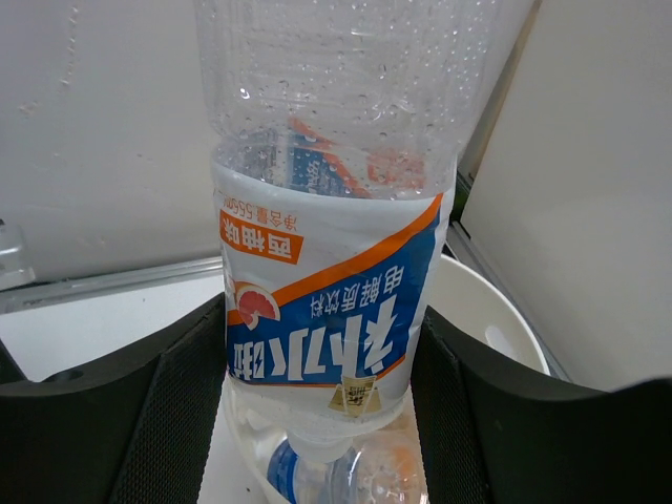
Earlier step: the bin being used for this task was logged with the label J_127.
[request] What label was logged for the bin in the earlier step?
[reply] The bin was logged with the label J_127.
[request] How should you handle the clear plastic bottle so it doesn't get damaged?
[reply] Grip it gently but firmly, because its thin plastic wall can crumple if squeezed too hard.
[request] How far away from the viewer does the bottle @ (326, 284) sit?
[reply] ~0.102 m
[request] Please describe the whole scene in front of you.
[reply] A clear plastic bottle with a white, blue and orange label is upside down between two dark gripper fingers. Below it is a round white container with at least one other clear bottle inside. Pale, plain surfaces surround the container.
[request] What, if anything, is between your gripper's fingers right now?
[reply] A clear plastic drink bottle, held upside down, is between my fingers.
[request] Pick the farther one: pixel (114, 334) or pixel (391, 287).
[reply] Pixel (114, 334)
